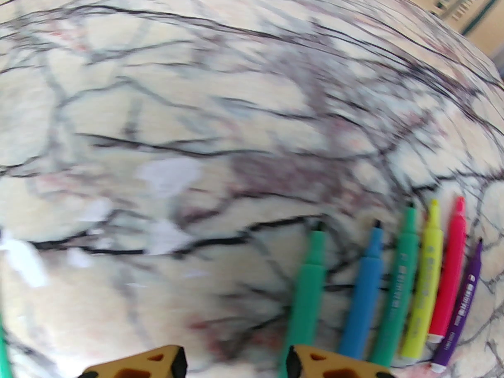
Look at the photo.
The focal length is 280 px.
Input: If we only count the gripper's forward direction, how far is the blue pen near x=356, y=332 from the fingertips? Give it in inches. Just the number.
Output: 1.1
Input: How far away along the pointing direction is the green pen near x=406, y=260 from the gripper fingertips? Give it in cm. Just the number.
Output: 5.8
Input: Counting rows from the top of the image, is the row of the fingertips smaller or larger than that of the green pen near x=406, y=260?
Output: larger
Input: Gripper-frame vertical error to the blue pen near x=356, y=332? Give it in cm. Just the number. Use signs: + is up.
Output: -4.6
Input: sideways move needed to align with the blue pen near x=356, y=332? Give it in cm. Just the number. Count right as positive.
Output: +6.6
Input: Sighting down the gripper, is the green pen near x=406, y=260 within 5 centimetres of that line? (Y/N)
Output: N
